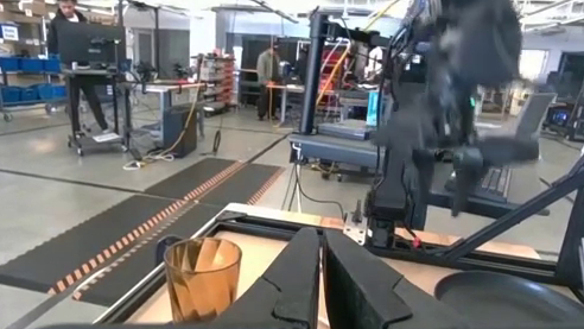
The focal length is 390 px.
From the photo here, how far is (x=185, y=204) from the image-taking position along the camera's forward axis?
317.6 centimetres

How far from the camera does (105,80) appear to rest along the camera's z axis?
4571 millimetres

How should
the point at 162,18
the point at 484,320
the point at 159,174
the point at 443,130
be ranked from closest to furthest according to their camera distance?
1. the point at 443,130
2. the point at 484,320
3. the point at 159,174
4. the point at 162,18

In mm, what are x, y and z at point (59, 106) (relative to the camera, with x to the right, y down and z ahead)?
(-3774, -945, 6175)

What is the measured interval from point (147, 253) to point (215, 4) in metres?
4.496

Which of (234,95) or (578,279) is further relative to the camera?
(234,95)

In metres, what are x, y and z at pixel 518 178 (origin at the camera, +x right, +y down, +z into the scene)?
(0.695, 0.044, 1.183)

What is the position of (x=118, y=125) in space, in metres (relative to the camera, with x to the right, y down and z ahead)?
(-2.183, -0.490, 4.789)

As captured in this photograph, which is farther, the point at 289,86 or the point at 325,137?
the point at 289,86

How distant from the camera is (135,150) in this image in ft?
14.514

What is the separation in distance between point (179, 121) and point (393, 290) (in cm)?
496.6

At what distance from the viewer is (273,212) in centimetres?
99.4

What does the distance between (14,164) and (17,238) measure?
1827 millimetres

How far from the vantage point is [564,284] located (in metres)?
0.744

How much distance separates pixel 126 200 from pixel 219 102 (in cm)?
325.2

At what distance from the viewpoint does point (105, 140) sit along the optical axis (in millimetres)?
4613

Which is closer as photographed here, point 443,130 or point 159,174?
point 443,130

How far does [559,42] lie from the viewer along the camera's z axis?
16.275 feet

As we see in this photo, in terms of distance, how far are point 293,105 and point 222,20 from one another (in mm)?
1701

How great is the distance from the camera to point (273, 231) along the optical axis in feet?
2.897

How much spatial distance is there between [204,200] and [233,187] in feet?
1.334

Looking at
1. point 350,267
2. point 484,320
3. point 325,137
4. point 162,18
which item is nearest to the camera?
point 350,267

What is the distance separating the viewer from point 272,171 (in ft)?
13.858
